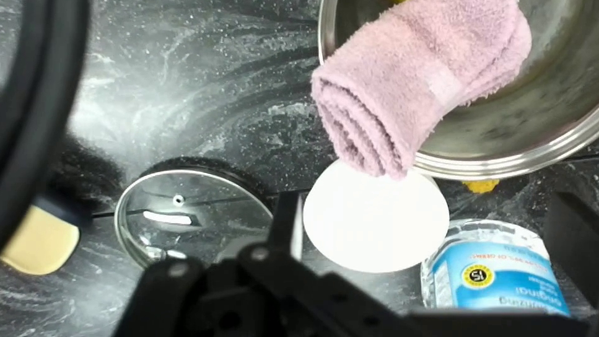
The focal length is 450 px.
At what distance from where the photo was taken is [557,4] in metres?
0.294

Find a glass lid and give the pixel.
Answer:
(184, 207)

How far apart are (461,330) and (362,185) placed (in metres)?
0.296

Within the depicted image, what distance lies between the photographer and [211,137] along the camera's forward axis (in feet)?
1.332

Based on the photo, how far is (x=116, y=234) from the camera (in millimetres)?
492

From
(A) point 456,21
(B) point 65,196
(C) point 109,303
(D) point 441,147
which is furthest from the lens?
(C) point 109,303

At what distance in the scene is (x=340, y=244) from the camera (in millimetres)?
386

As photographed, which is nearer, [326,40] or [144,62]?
[326,40]

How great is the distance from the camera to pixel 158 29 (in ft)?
1.172

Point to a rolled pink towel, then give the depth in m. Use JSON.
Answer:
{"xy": [420, 64], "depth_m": 0.238}

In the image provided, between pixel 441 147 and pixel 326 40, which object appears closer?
pixel 326 40

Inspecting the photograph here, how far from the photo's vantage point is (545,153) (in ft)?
0.839

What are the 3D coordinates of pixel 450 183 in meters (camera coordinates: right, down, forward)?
(0.135, 0.013, 0.397)

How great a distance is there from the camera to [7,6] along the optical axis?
366mm

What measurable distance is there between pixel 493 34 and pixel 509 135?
8.0cm

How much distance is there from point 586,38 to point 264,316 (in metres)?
0.288

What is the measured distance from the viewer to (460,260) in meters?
0.378

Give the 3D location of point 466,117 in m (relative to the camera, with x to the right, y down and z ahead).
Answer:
(0.125, -0.038, 0.332)

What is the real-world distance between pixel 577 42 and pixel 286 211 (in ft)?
0.872
